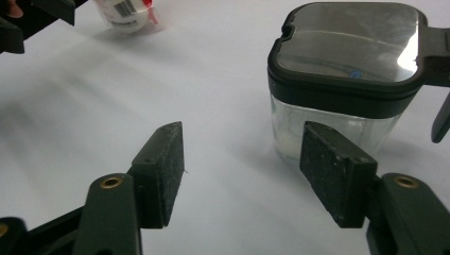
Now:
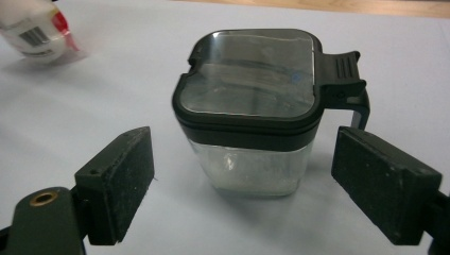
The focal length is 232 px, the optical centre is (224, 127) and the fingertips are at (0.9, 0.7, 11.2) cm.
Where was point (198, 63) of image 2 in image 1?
[293, 30]
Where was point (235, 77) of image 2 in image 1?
[330, 44]
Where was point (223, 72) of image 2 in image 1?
[318, 39]
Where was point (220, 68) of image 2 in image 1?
[315, 36]
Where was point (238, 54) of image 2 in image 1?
[334, 24]
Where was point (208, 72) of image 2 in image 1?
[303, 39]
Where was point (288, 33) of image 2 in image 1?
[389, 7]
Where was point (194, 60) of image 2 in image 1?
[289, 27]
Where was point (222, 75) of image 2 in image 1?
[317, 42]
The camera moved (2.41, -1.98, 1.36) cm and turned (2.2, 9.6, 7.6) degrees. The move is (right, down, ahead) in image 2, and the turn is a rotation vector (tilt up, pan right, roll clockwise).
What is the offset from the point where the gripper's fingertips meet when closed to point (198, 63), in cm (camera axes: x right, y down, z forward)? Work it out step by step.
In image 1: (293, 30)
Lens distortion: small
Corrected for the turn = (293, 30) rotated by (-2.2, -9.6, -7.6) degrees = (240, 38)
Shift in x = 240 - 198 = 42 px
Pixels from centre = 240 - 224 = 16 px
Depth = (focal length * move right - pixels from centre * move ahead) / shift = (232 * 2.41 - 16 * 1.36) / 42 = (559.12 - 21.76) / 42 = 537.36 / 42 = 12.8 cm
Right of the camera = (x - centre x) * depth / focal length = (198 - 224) * 12.8 / 232 = -1.4 cm
Down from the camera = (y - centre y) * depth / focal length = (63 - 127) * 12.8 / 232 = -3.5 cm
From the fingertips = (right, down, depth) - fingertips = (-1.4, -3.5, 12.8) - (0.9, 0.7, 11.2) = (-2.3, -4.2, 1.6) cm
Is that point where the fingertips would close? no
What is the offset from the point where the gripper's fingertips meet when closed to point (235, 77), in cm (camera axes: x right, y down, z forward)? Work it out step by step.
In image 1: (330, 44)
Lens distortion: small
Corrected for the turn = (330, 44) rotated by (-2.2, -9.6, -7.6) degrees = (275, 48)
Shift in x = 275 - 235 = 40 px
Pixels from centre = 275 - 224 = 51 px
Depth = (focal length * move right - pixels from centre * move ahead) / shift = (232 * 2.41 - 51 * 1.36) / 40 = (559.12 - 69.36) / 40 = 489.76 / 40 = 12.2 cm
Right of the camera = (x - centre x) * depth / focal length = (235 - 224) * 12.2 / 232 = 0.6 cm
Down from the camera = (y - centre y) * depth / focal length = (77 - 127) * 12.2 / 232 = -2.6 cm
From the fingertips = (right, down, depth) - fingertips = (0.6, -2.6, 12.2) - (0.9, 0.7, 11.2) = (-0.3, -3.3, 1.0) cm
Is that point where the fingertips would close? no
